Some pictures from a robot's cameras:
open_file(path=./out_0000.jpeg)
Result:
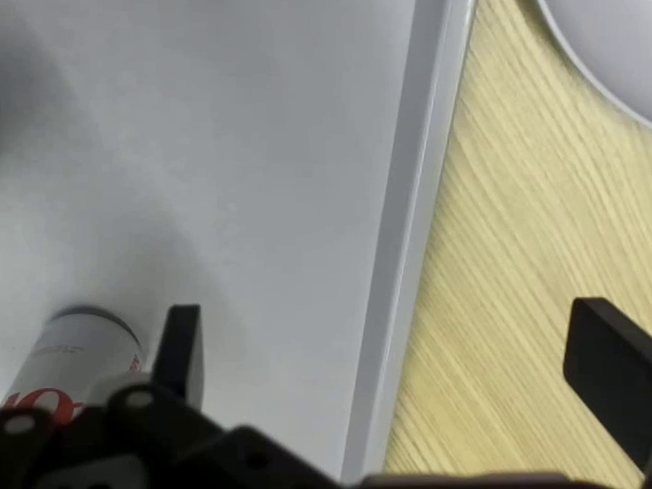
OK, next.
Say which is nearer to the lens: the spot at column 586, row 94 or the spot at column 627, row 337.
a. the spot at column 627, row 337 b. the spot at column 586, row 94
a. the spot at column 627, row 337

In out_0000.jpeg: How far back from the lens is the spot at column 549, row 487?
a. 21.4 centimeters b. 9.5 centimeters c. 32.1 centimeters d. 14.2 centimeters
b. 9.5 centimeters

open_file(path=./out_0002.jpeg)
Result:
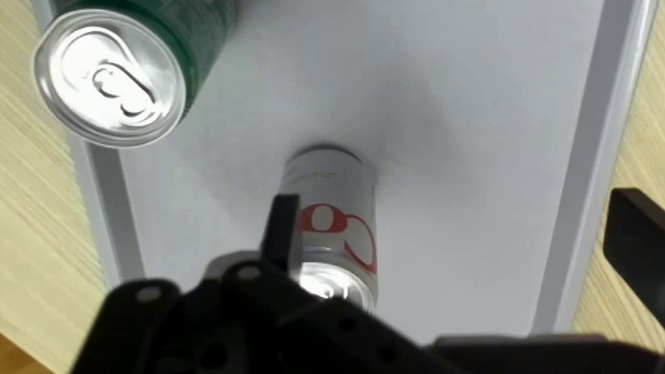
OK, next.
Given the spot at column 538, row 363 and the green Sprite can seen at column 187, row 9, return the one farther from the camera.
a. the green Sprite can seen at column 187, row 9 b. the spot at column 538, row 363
a. the green Sprite can seen at column 187, row 9

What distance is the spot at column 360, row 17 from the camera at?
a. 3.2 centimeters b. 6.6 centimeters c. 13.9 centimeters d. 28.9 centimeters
d. 28.9 centimeters

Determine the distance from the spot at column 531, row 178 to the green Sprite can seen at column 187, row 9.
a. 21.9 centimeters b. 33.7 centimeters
a. 21.9 centimeters

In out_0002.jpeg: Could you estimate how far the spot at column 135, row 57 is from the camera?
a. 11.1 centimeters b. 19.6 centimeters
b. 19.6 centimeters

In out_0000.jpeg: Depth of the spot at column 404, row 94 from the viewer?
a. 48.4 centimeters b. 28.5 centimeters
b. 28.5 centimeters

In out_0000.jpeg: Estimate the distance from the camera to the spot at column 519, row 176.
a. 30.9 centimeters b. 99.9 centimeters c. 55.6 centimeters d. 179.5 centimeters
a. 30.9 centimeters

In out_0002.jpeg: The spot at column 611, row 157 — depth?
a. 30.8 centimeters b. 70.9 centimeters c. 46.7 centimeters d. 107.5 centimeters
a. 30.8 centimeters

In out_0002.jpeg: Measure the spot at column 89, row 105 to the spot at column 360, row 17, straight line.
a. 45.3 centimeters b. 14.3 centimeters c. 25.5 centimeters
b. 14.3 centimeters

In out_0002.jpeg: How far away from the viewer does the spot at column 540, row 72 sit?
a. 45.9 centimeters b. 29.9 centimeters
b. 29.9 centimeters

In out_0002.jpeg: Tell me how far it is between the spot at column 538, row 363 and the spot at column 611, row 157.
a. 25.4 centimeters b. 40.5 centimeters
a. 25.4 centimeters

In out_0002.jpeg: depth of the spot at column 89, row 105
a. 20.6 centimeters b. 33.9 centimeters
a. 20.6 centimeters

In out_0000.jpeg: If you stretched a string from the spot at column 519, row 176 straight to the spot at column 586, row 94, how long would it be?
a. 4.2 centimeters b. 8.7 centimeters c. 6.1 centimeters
a. 4.2 centimeters

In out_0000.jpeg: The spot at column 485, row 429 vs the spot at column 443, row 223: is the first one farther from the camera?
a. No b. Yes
b. Yes

